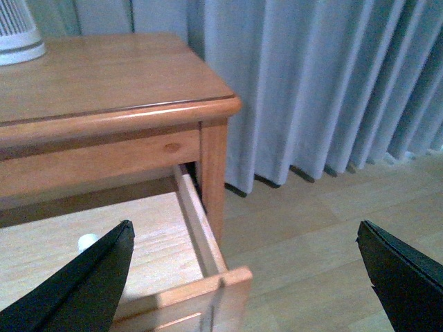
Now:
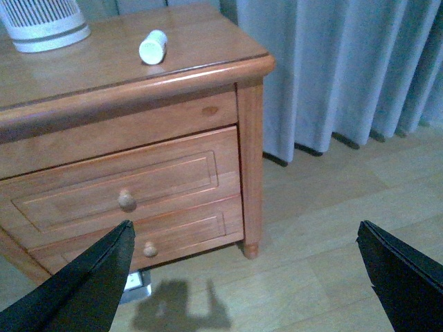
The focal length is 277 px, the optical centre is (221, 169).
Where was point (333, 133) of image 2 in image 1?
[291, 166]
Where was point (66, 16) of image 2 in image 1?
[19, 31]
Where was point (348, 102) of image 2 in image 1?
[305, 138]
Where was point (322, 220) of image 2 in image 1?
[279, 254]
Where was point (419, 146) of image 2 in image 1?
[366, 182]
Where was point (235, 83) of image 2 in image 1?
[200, 122]
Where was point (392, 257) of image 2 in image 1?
on the gripper
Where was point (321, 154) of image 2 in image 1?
[279, 186]
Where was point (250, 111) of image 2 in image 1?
[214, 150]
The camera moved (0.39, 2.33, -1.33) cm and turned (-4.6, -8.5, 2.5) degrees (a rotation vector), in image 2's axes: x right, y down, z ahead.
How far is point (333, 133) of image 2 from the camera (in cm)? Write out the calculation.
Match in image 1: (291, 166)
Lens distortion: small
Corrected for the turn = (291, 166) rotated by (4.6, 8.5, -2.5) degrees = (337, 139)
Parallax in y = 139 - 133 = 6 px, too small to triangulate
Depth ~ 102.2 cm
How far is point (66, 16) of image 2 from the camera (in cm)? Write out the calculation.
Match in image 1: (19, 31)
Lens distortion: small
Corrected for the turn = (19, 31) rotated by (4.6, 8.5, -2.5) degrees = (64, 24)
Parallax in y = 24 - 16 = 8 px, too small to triangulate
Depth ~ 45.8 cm
